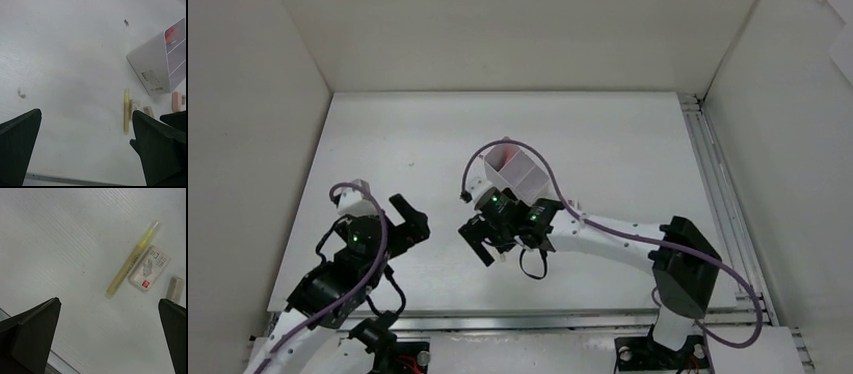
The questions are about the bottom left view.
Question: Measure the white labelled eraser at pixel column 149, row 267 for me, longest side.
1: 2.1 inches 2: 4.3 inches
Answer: 1

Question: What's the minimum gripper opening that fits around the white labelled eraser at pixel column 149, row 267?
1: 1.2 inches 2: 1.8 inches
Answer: 1

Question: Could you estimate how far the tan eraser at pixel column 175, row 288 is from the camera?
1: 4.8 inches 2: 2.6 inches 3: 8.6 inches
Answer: 3

